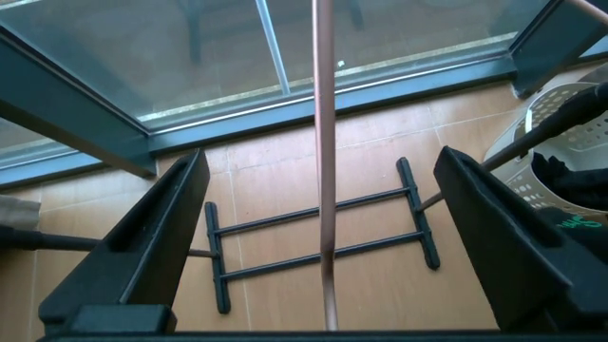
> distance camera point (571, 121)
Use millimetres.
370 mm
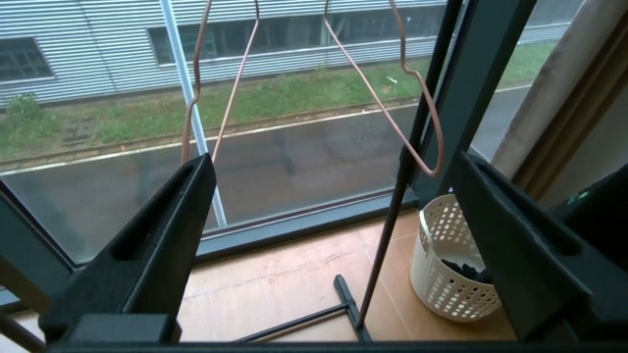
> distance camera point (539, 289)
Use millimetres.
103 mm
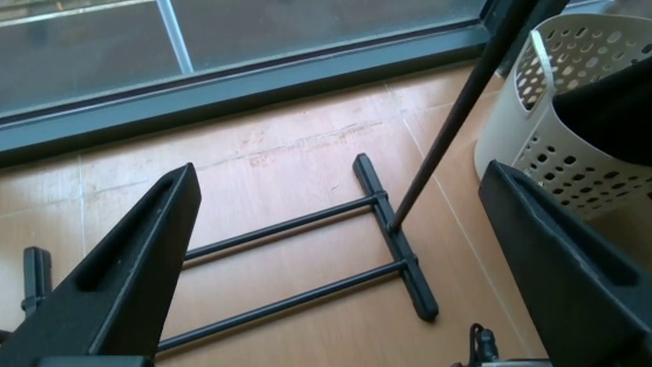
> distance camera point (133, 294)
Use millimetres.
104 mm
